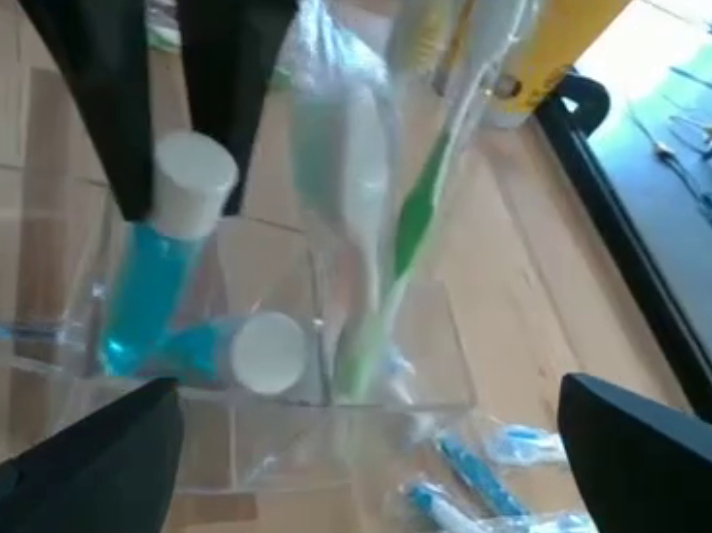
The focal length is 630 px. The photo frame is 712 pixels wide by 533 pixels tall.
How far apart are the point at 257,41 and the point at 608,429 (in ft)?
0.41

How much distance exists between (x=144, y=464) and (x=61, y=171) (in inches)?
8.99

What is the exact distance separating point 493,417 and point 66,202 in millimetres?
229

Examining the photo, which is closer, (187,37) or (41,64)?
(187,37)

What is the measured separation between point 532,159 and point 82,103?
422mm

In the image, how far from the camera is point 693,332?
44.0cm

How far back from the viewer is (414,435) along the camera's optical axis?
0.941 feet

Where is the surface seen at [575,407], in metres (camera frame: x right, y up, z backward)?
(0.035, -0.023, -0.103)

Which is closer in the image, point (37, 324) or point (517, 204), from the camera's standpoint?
point (37, 324)

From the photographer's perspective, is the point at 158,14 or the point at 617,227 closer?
the point at 158,14

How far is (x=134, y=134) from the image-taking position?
149 mm

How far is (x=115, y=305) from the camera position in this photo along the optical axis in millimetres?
175

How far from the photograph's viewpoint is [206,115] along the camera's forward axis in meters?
0.17

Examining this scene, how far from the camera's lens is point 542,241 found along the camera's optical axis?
44.5 cm

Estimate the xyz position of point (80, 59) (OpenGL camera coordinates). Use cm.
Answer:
(-6.2, 4.7, -13.9)

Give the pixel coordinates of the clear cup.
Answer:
(156, 359)

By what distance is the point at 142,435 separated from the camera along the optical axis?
84mm

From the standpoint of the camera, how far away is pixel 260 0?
0.528 feet
